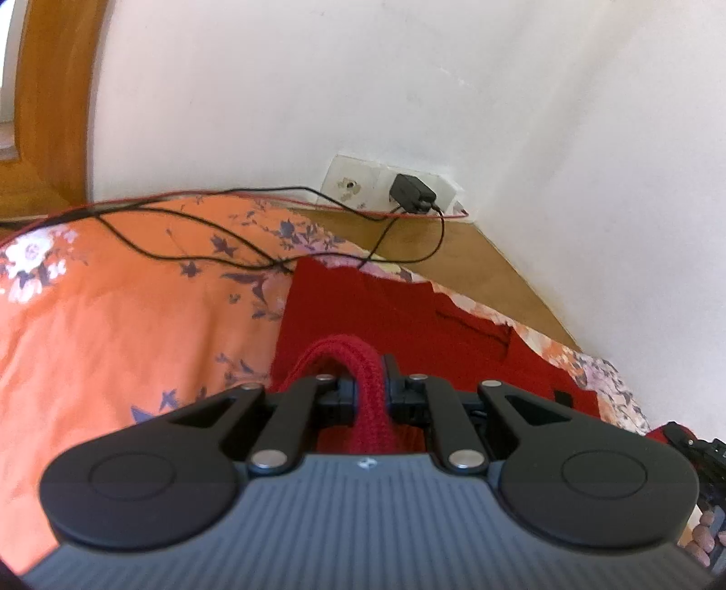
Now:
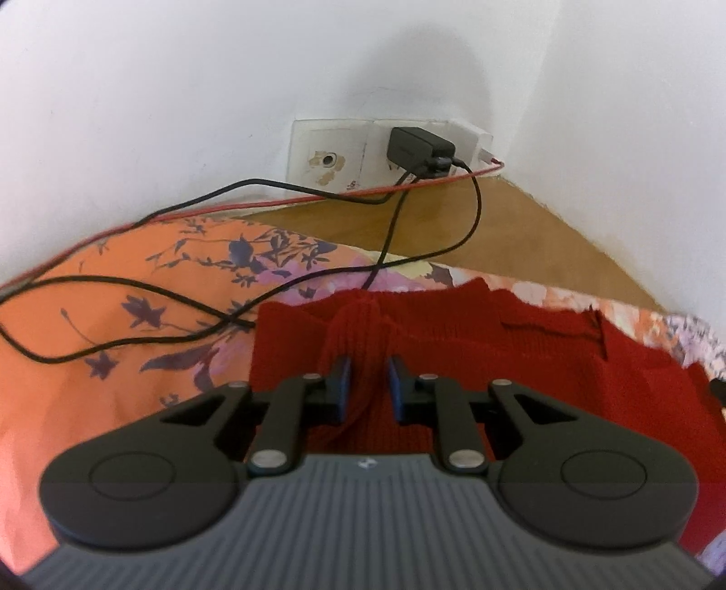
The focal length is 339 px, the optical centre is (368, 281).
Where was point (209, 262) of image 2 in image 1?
[267, 229]
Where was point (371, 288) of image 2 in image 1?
[360, 270]
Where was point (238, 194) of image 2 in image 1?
[289, 193]
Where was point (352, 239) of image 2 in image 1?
[355, 240]
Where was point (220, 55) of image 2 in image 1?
[305, 102]
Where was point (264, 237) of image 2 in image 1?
[303, 223]
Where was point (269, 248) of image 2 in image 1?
[305, 231]
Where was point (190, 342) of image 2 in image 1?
[251, 270]
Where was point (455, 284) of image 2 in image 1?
[412, 282]
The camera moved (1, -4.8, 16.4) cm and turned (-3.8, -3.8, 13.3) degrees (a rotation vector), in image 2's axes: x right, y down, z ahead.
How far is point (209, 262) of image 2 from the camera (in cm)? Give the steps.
Match in image 1: (267, 229)
Lens distortion: too large to triangulate
Estimated depth: about 23.9 cm
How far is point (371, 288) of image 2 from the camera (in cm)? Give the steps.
Match in image 1: (360, 270)
Lens distortion: small
Corrected for the turn = (360, 270) rotated by (3.8, 3.8, -13.3) degrees = (377, 247)
Shift in y = 247 - 288 = -41 px
Pixels from centre = 247 - 281 = -34 px
Depth = (focal length * move down - pixels from centre * move ahead) / shift = (339 * (-4.8) - (-34) * 16.4) / (-41) = (-1627.2 - (-557.6)) / (-41) = -1069.6 / (-41) = 26.1 cm
